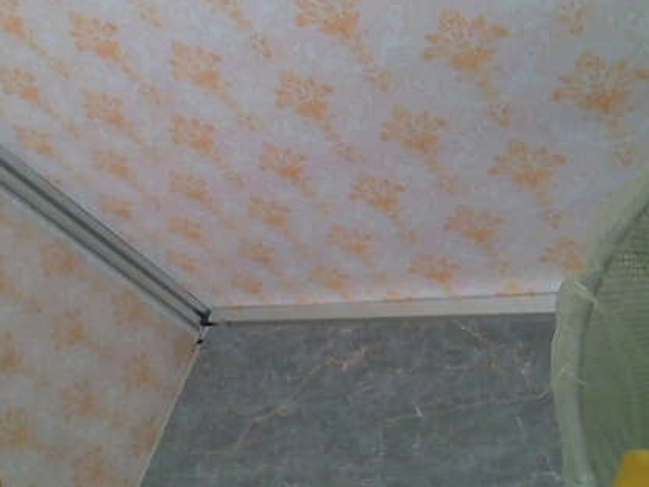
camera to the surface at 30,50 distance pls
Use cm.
It's roughly 56.1 centimetres from the lens.

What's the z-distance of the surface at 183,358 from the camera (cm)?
Estimated at 92.8 centimetres.

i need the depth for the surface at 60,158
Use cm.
It's roughly 70.6 centimetres from the lens.

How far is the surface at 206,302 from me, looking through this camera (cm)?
Looks like 92.5 centimetres.

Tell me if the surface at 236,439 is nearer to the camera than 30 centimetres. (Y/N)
N

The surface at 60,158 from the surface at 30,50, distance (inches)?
I'd say 6.7 inches.

